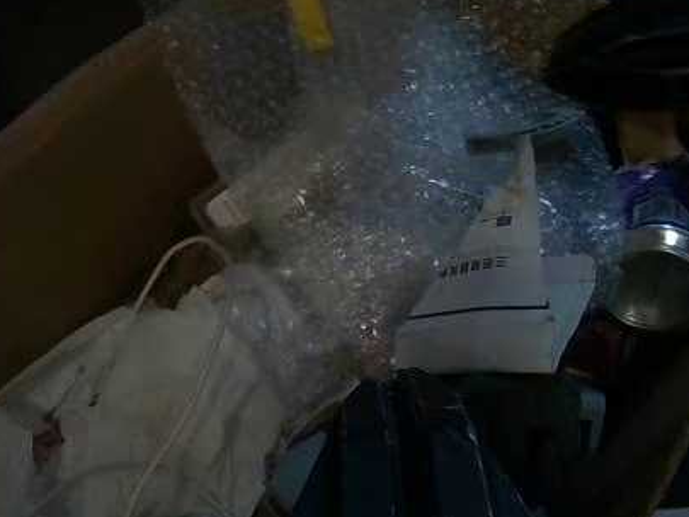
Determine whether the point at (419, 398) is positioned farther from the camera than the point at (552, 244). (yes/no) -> No.
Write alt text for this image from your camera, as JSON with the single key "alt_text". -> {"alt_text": "Dimly lit jumble of bubble wrap, printed white paper, a white cord and a metal can"}
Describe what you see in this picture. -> A dim view of a cluttered pile with clear bubble wrap, a folded white sheet with printing on it, a white cord, a metal can and some dark items beside a brown surface.
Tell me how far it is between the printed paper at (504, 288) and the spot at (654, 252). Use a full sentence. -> Measured point to point, the printed paper at (504, 288) and the spot at (654, 252) are 3.2 inches apart.
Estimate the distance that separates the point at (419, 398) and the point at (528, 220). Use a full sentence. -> The point at (419, 398) and the point at (528, 220) are 7.7 inches apart.
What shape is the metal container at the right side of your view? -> Cylindrical
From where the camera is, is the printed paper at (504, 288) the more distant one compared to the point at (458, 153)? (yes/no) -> No.
